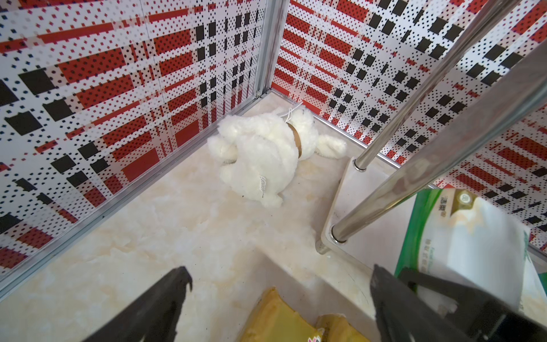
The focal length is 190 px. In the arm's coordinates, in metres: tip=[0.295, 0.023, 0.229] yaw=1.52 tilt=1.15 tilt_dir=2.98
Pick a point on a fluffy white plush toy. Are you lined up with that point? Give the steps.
Fluffy white plush toy: at (261, 145)
Going straight down, the gripper lands at: (235, 312)
Gap right in the image ~ 0.003 m
Gap up in the image ~ 0.187 m
Image right, in the arm's axes = (cos(yaw), sin(yaw)) = (cos(1.52), sin(1.52)) = (0.051, 0.999)
Image up, in the arm's axes = (-sin(yaw), cos(yaw)) = (-0.999, 0.051)
Move = gap right * image right + gap up * image up = 0.003 * (0.051, 0.999) + 0.187 * (-0.999, 0.051) = (-0.187, 0.013) m
Goal = tip + move = (0.295, 0.023) + (-0.187, 0.013) = (0.108, 0.036) m
Length of the move = sqrt((-0.187)**2 + 0.013**2) = 0.187 m
Lined up (within 0.02 m)? 0.187 >= 0.02, so no
